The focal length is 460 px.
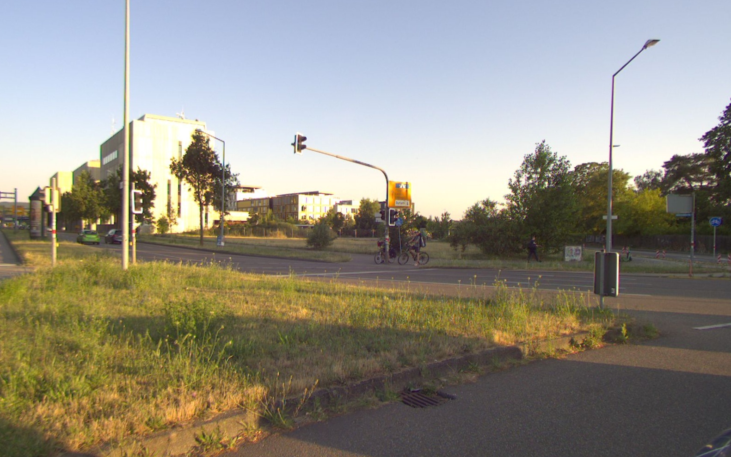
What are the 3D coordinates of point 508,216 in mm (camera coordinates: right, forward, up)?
(9518, 31610, 743)

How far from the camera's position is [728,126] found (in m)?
59.6

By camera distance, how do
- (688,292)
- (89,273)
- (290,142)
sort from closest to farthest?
(89,273) < (688,292) < (290,142)

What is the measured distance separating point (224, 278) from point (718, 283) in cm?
1676

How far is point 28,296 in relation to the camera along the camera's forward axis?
8419 millimetres

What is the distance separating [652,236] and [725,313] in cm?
6729

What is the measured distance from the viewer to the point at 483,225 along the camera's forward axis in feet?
103

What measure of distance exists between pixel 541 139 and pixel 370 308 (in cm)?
2783

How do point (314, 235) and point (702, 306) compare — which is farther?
point (314, 235)

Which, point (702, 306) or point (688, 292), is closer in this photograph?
point (702, 306)

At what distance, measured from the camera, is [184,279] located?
10988mm

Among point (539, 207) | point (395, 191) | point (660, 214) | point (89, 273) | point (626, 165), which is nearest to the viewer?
point (89, 273)

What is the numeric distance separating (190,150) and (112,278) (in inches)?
1232

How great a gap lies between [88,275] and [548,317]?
34.7 ft

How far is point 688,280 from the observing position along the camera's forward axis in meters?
18.0

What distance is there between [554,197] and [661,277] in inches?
503

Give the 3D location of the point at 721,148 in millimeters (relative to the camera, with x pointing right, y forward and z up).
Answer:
(41568, 57406, 8965)

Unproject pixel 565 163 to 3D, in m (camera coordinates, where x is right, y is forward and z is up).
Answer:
(13.06, 31.38, 4.07)

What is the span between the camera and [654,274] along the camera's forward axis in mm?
21337

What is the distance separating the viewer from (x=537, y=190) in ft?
105

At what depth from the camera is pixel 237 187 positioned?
43884 mm

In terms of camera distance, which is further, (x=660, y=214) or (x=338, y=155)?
(x=660, y=214)

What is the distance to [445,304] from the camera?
8.37 m
